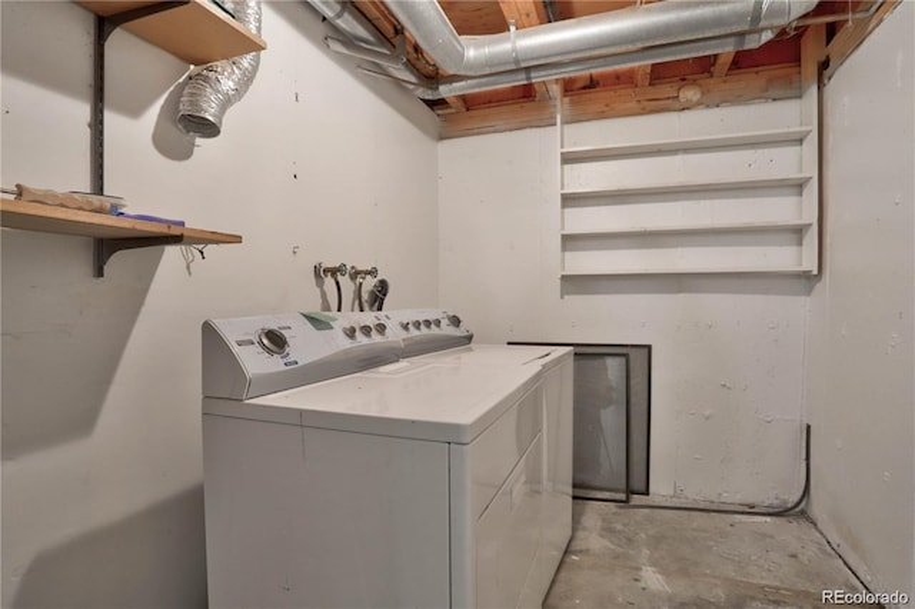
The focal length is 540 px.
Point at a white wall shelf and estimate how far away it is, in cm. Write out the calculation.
Pixel: (692, 196)
Endpoints: (561, 208), (818, 185)
Size in the image = sqrt((818 - 561)**2 + (208 - 185)**2) = 258 px
Physical size ~ 104.4 cm
Distance = focal length * physical size / size in the image = 540 * 104.4 / 258 = 218.5 cm
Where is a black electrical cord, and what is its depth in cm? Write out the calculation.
Pixel: (748, 511)
Endpoints: (621, 506), (809, 478)
Size in the image = sqrt((809 - 621)**2 + (506 - 478)**2) = 190 px
Physical size ~ 73.3 cm
Distance = focal length * physical size / size in the image = 540 * 73.3 / 190 = 208.3 cm
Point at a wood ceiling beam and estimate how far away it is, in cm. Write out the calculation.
Pixel: (628, 102)
Endpoints: (442, 127), (799, 79)
Size in the image = sqrt((799 - 442)**2 + (127 - 79)**2) = 360 px
Physical size ~ 151.1 cm
Distance = focal length * physical size / size in the image = 540 * 151.1 / 360 = 226.7 cm
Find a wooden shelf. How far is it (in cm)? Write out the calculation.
Pixel: (688, 272)
Endpoints: (559, 275), (814, 272)
Size in the image = sqrt((814 - 559)**2 + (275 - 272)**2) = 255 px
Physical size ~ 94.1 cm
Distance = focal length * physical size / size in the image = 540 * 94.1 / 255 = 199.3 cm
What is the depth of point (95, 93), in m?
1.13
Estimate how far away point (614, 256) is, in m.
2.29
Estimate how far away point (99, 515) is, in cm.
112.8
